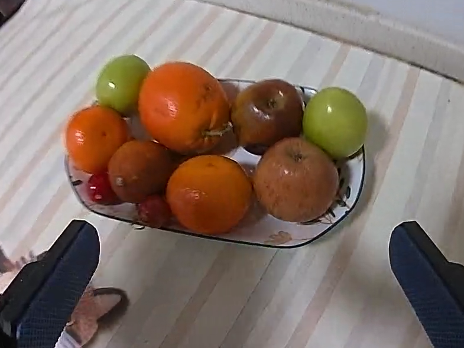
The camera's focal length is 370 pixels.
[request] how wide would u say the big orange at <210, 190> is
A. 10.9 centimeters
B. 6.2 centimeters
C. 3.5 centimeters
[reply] B. 6.2 centimeters
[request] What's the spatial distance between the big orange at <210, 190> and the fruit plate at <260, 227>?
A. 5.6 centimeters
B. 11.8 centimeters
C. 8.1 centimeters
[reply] A. 5.6 centimeters
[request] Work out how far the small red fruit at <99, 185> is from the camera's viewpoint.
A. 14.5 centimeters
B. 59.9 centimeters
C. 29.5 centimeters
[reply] C. 29.5 centimeters
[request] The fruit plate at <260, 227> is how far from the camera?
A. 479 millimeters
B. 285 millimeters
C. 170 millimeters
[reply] B. 285 millimeters
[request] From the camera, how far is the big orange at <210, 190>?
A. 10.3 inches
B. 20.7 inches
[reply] A. 10.3 inches
